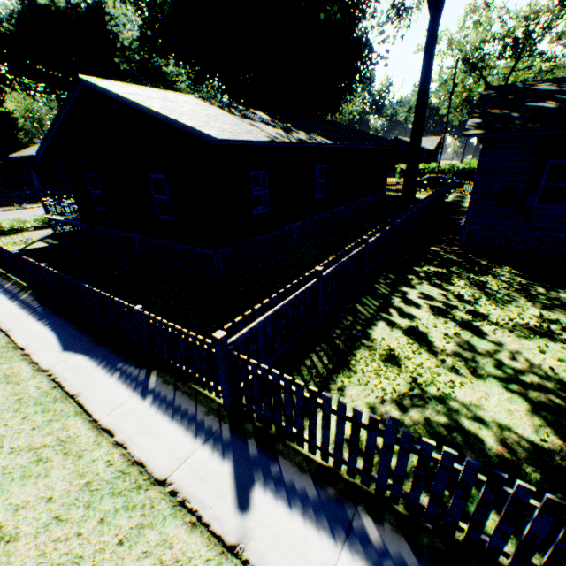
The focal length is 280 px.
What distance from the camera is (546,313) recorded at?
745 centimetres

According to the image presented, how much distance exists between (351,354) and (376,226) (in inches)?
495

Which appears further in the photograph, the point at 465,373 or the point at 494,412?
the point at 465,373

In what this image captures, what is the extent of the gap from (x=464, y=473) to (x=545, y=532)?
707 millimetres

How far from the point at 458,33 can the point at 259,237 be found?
4936 centimetres

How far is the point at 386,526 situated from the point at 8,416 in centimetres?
608

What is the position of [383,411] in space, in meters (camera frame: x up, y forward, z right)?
(-2.18, 4.79, 1.70)

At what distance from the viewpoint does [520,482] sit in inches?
98.3

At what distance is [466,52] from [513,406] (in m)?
47.6

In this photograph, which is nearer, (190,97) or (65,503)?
(65,503)

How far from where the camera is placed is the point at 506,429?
442 cm

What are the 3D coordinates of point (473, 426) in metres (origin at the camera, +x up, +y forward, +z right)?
(-2.28, 4.48, 3.02)

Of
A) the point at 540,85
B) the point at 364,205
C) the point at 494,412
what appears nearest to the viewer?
the point at 494,412

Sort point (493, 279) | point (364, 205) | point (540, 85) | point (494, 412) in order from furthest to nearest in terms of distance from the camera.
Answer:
point (364, 205), point (540, 85), point (493, 279), point (494, 412)

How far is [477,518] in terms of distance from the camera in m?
2.87

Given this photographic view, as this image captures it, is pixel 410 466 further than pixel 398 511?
Yes

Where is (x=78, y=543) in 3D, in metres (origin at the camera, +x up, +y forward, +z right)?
(-2.91, 3.17, -2.29)

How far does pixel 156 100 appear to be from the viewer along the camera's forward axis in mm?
9703

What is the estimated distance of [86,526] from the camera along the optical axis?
10.9ft

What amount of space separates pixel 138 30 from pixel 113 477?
40.1 metres

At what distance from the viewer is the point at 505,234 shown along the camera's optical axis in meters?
11.4

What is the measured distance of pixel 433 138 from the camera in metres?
55.9

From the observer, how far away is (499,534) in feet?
9.15
